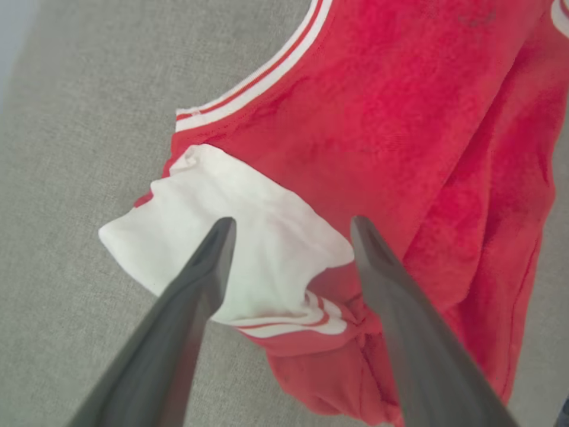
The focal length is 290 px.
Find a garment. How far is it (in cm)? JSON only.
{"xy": [392, 125], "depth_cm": 16.0}
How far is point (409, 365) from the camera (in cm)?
6.2
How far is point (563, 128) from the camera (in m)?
0.181
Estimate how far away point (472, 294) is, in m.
0.158
